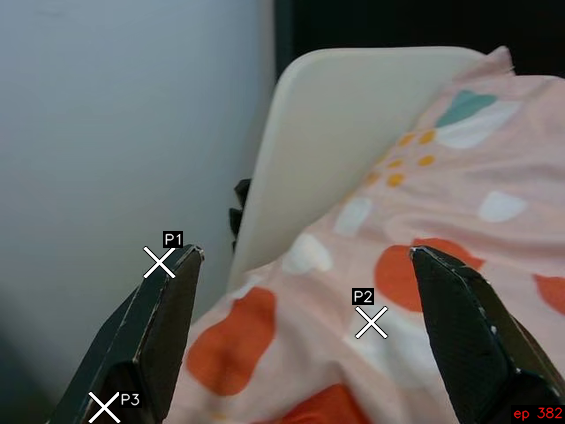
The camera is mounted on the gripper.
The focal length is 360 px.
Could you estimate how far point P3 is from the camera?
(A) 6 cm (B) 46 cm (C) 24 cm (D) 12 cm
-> A
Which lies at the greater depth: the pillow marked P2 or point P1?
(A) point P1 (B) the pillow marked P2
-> B
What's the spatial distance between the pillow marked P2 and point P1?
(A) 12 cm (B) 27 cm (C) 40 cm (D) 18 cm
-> A
